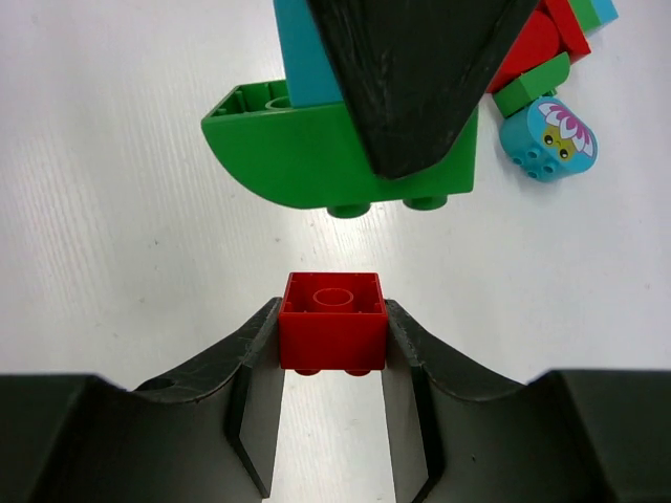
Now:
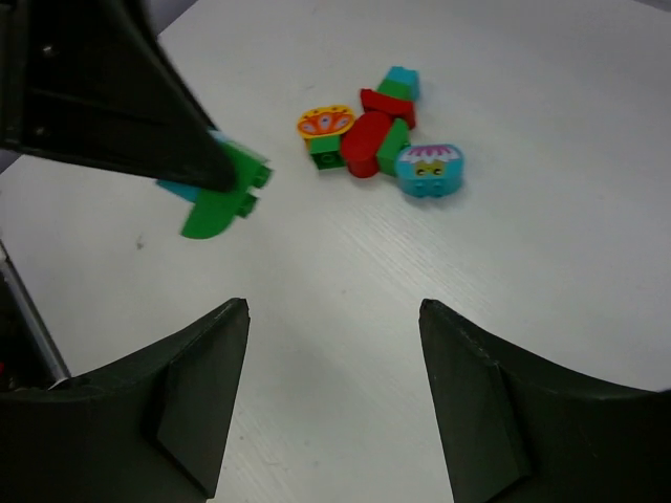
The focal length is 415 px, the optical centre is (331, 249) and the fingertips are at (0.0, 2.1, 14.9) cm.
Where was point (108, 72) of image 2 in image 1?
out of view
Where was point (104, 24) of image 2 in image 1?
out of view
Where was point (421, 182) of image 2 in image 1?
[539, 151]
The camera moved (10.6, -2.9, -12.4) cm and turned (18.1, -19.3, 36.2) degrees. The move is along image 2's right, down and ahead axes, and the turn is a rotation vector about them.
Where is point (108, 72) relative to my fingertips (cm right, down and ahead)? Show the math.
Match in image 1: out of view, so can't triangulate
Depth by eye ≈ 15.7 cm
Right of the camera ≈ -8.6 cm
Down from the camera ≈ -6.8 cm
From the fingertips = (right, down, depth) - fingertips = (-8.6, -6.8, 15.7) - (0.0, 2.1, 14.9) = (-8.6, -8.9, 0.8) cm
If I closed now, would that point be between the fingertips? no
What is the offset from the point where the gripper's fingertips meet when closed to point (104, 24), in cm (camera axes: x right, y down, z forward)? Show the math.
Match in image 1: out of view, so can't triangulate
Depth by eye ≈ 15.2 cm
Right of the camera ≈ -8.5 cm
Down from the camera ≈ -8.4 cm
From the fingertips = (right, down, depth) - fingertips = (-8.5, -8.4, 15.2) - (0.0, 2.1, 14.9) = (-8.5, -10.5, 0.3) cm
If I closed now, would that point be between the fingertips? no
